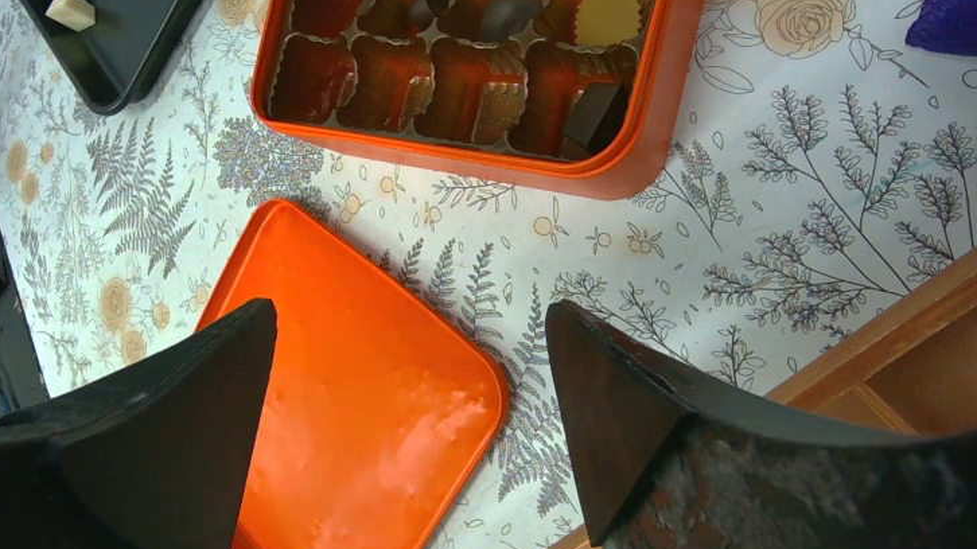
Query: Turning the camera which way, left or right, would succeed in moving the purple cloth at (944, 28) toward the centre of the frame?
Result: right
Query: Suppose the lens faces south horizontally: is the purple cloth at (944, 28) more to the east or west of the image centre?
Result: west
